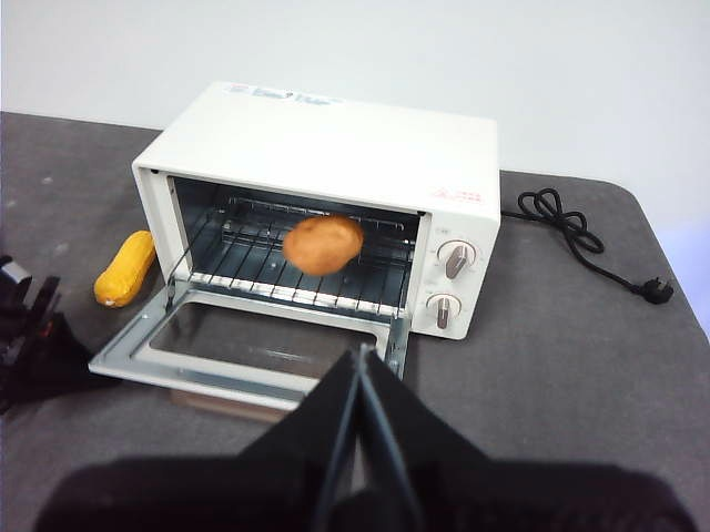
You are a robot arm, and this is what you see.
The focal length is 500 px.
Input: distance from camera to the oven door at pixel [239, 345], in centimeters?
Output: 57.8 cm
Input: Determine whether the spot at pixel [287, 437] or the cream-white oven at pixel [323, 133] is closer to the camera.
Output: The spot at pixel [287, 437]
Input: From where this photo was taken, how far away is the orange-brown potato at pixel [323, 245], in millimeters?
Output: 518 mm
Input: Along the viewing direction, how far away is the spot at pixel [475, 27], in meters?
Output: 0.748 m
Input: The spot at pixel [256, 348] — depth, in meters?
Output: 0.576 m
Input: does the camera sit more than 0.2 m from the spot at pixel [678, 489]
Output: Yes
